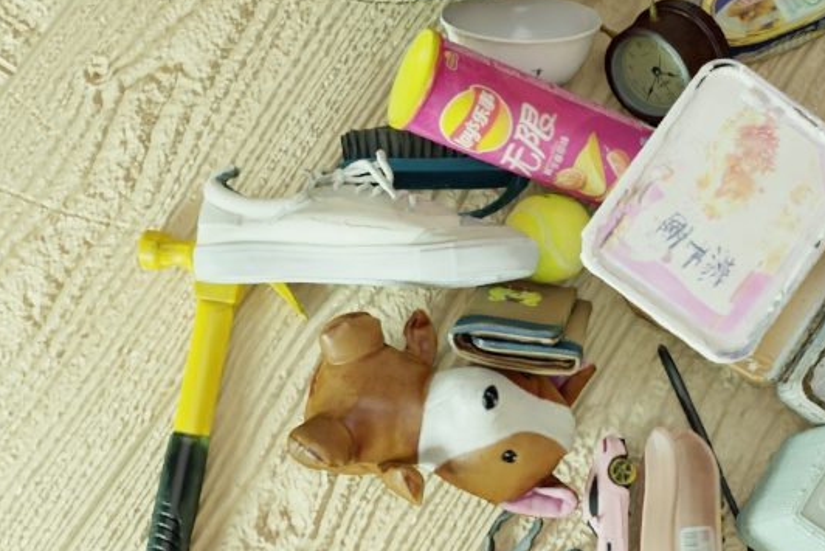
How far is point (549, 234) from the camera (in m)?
0.99
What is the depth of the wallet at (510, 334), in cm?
98.8
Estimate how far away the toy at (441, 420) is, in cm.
97.6
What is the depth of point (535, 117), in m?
0.96
